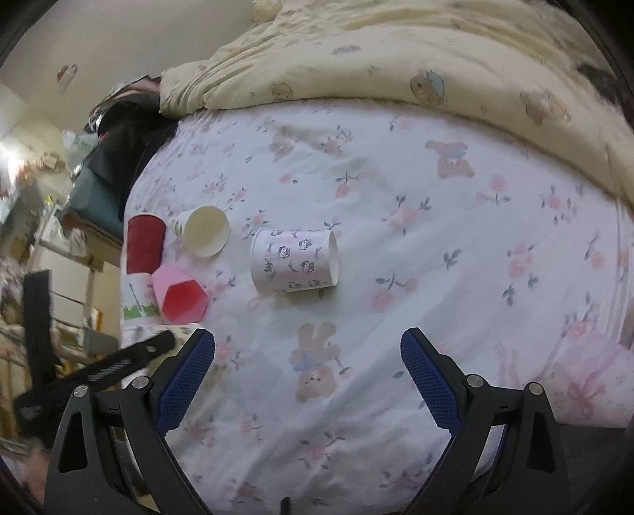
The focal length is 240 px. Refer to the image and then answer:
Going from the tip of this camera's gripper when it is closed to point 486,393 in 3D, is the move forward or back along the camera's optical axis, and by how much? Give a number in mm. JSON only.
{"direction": "back", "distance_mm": 72}

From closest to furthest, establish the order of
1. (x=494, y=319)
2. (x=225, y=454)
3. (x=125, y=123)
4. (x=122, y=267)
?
(x=494, y=319), (x=225, y=454), (x=122, y=267), (x=125, y=123)

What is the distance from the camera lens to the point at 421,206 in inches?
8.87

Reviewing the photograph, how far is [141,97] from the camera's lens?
0.750 metres

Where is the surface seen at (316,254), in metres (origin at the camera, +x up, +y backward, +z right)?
(0.008, -0.208, 0.008)

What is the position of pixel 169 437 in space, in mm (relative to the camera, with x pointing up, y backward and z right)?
(-242, -234, -191)

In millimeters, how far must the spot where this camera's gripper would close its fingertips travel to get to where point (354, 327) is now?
100

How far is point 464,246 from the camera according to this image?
190mm

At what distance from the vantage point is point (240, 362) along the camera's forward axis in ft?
0.836

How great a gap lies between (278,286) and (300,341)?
61mm

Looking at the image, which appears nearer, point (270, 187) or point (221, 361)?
point (221, 361)

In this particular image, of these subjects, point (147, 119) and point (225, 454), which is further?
point (147, 119)

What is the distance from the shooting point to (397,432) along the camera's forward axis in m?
0.152

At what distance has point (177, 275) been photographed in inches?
11.50

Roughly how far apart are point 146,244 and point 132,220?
0.064 meters

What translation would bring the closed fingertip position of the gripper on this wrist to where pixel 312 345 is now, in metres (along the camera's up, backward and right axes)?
(-0.043, -0.098, 0.004)

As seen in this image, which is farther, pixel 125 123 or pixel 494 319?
pixel 125 123

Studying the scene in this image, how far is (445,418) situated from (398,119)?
33.3 centimetres

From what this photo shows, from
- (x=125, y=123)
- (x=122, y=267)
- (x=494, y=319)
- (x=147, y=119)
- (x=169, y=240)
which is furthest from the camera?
(x=147, y=119)

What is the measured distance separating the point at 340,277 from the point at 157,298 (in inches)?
9.06

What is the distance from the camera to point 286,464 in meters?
0.173

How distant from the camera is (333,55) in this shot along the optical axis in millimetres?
295

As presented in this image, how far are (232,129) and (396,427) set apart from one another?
1.968 ft

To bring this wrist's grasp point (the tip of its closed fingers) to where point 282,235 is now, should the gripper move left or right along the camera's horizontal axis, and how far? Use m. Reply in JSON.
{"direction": "left", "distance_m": 0.024}

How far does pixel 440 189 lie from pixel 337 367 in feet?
0.673

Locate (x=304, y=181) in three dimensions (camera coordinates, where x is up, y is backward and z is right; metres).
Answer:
(0.112, -0.321, -0.004)

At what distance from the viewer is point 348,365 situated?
20.3 cm
